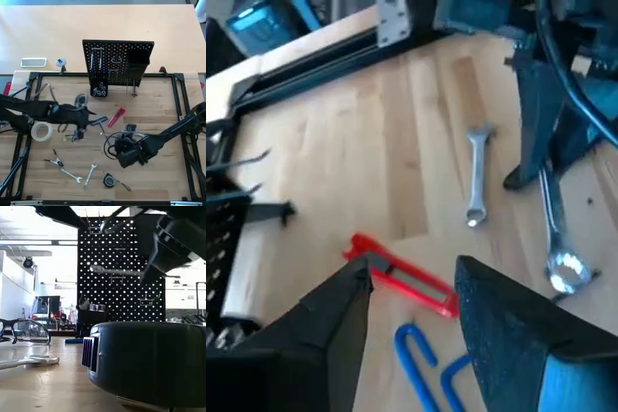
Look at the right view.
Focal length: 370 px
Counting only the direction the gripper points, the blue-handled hex key at <402, 345> is ahead of the jaw tips by 181 mm.
In tool coordinates, the vertical delta from the gripper's pointing axis to the blue-handled hex key at <402, 345> is 179 mm down.
